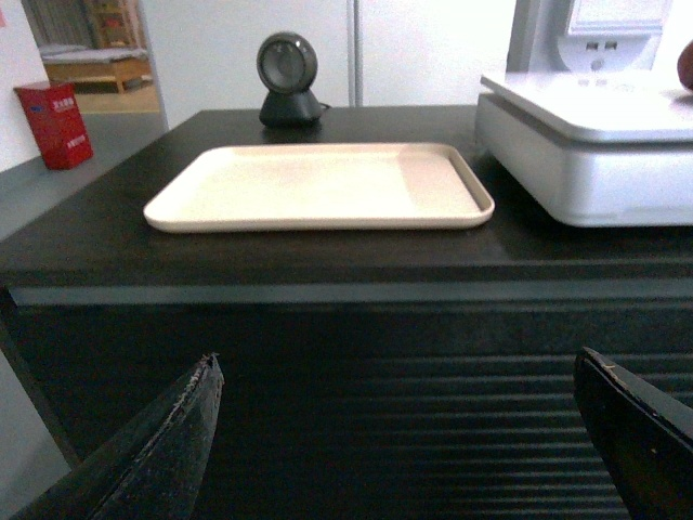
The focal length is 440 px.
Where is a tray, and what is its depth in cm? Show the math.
Position in the image: (383, 184)
Opposite edges: (162, 190), (480, 184)
Apparent size = sqrt((480 - 162)^2 + (190 - 184)^2) = 318 px
Actual size: about 31.0 cm
Distance from the camera = focal length * actual size / apparent size = 440 * 31.0 / 318 = 42.9 cm
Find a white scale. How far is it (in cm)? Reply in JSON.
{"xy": [598, 145], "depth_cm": 30.6}
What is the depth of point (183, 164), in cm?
54.3
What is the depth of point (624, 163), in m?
0.302
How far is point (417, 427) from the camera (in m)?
0.386
